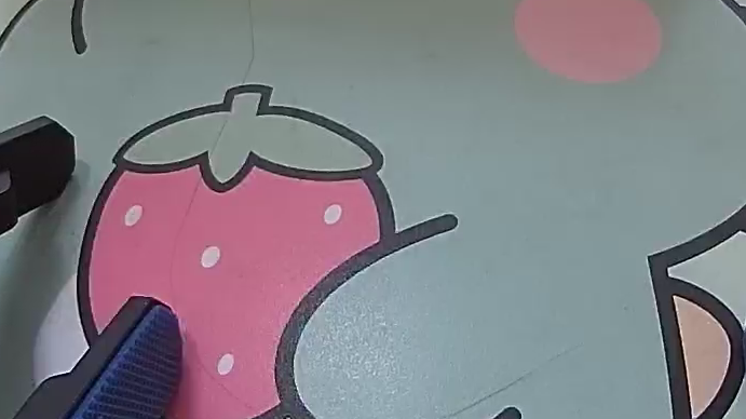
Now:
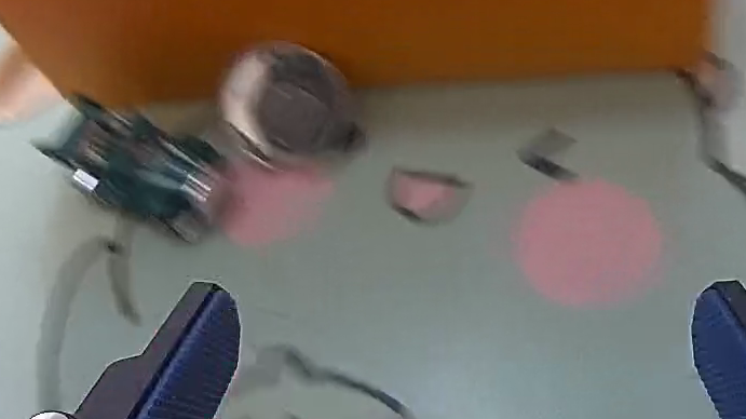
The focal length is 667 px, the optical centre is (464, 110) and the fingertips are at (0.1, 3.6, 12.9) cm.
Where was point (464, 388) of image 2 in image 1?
[447, 142]
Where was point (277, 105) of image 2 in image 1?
out of view
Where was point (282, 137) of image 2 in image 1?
out of view
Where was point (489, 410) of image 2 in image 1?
[472, 166]
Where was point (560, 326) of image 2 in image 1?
[557, 97]
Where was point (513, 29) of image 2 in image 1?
out of view
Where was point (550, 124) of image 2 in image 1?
out of view
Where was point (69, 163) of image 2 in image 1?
out of view
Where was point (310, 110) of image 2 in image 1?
out of view
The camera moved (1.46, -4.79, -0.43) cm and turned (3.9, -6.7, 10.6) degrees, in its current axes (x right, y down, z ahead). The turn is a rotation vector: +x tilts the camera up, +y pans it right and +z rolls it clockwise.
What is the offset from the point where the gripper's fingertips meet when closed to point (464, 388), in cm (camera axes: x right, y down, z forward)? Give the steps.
Match in image 1: (447, 142)
Lens distortion: too large to triangulate
Depth by eye ≈ 14.0 cm
Right of the camera ≈ 0.0 cm
Down from the camera ≈ 6.2 cm
From the fingertips = (right, down, depth) - fingertips = (0.0, 6.2, 14.0) - (0.1, 3.6, 12.9) = (-0.1, 2.6, 1.1) cm
Between the fingers? no
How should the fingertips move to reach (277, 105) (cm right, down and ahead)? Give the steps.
Match in image 1: out of view, so can't triangulate
Depth by eye ≈ 18.4 cm
Right of the camera ≈ -5.3 cm
Down from the camera ≈ -0.2 cm
From the fingertips = (right, down, depth) - fingertips = (-5.3, -0.2, 18.4) - (0.1, 3.6, 12.9) = (-5.4, -3.8, 5.5) cm
Between the fingers? no
